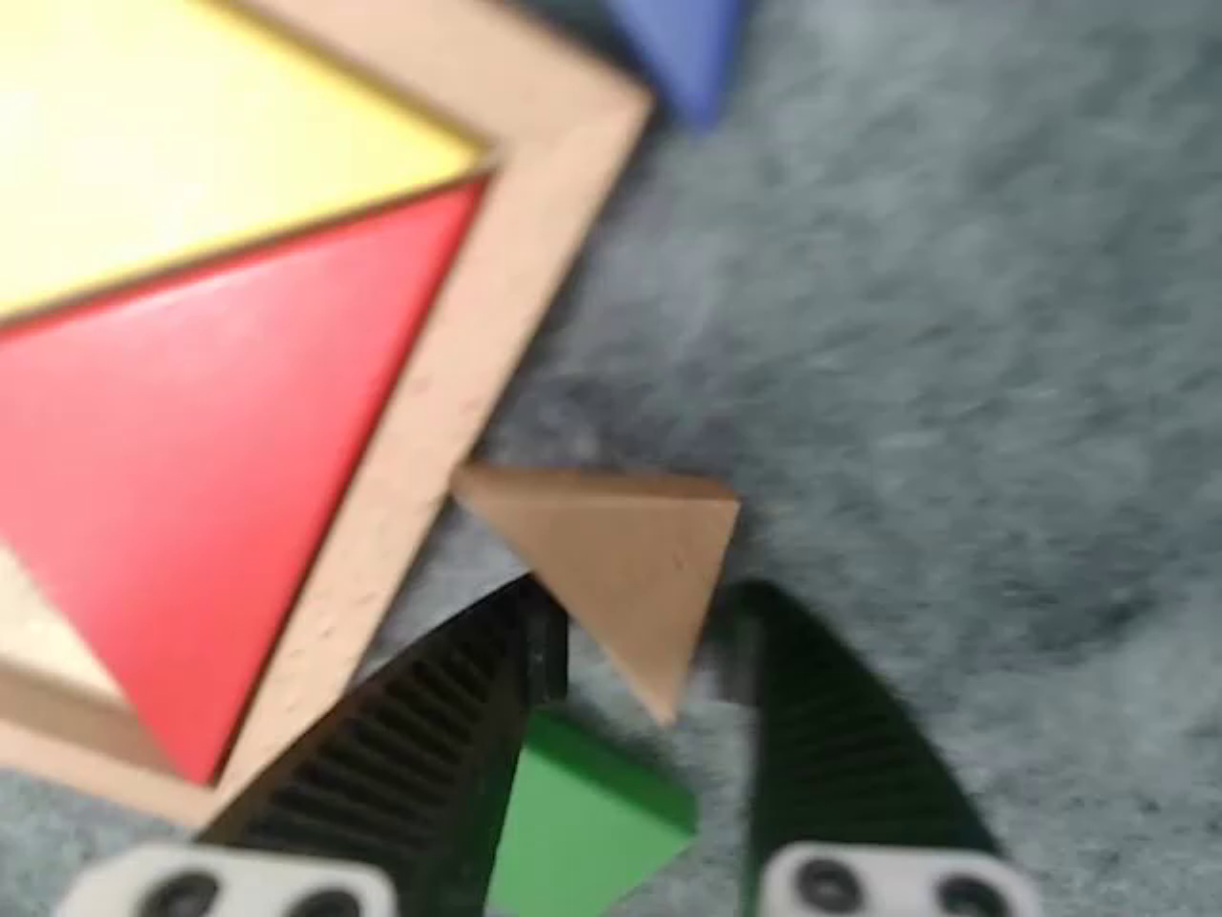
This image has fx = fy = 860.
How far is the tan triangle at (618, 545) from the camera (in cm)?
10.8
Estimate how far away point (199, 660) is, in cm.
11.8
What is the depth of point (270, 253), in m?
0.090
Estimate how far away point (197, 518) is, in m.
0.107
